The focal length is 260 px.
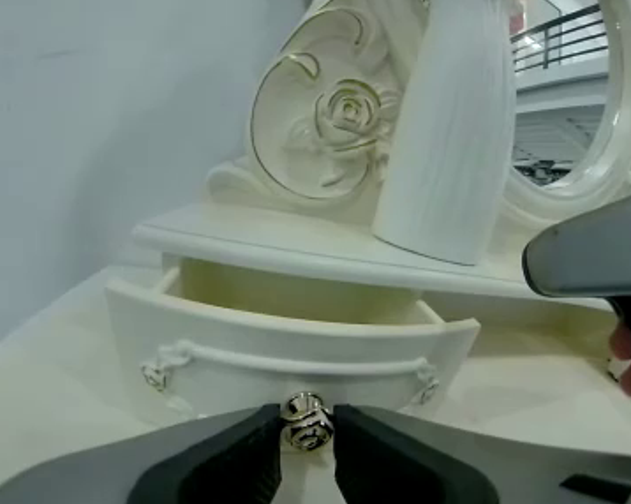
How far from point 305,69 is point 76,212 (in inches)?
11.94

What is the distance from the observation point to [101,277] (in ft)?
0.798

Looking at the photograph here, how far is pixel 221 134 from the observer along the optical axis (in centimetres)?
25.7

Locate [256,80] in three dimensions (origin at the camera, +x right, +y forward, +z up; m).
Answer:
(-0.058, 0.244, 0.176)

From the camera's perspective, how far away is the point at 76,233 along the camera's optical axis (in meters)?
0.261

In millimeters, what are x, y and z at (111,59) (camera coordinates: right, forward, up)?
(-220, 216, 220)

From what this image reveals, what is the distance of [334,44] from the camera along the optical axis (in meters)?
0.216

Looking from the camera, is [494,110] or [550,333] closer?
[494,110]

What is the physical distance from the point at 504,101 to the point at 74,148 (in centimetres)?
41.9

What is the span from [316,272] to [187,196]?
0.208m

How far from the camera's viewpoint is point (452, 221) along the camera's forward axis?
17.0 centimetres

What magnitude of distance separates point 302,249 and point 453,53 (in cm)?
17.6

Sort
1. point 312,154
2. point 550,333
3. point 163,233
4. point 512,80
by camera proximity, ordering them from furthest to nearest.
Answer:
point 550,333 → point 312,154 → point 512,80 → point 163,233

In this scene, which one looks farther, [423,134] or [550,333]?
[550,333]

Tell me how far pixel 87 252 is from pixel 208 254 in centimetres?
27.2

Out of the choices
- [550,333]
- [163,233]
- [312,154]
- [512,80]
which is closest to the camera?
[163,233]

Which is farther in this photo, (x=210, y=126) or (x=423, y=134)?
(x=210, y=126)

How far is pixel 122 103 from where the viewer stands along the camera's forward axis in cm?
23.3

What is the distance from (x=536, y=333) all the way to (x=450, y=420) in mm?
263

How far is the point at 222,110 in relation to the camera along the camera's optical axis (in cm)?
25.0

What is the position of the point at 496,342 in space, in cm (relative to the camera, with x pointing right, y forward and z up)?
(21.8, 27.4, -10.5)

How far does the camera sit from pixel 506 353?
0.257m

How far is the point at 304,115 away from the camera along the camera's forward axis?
0.226m
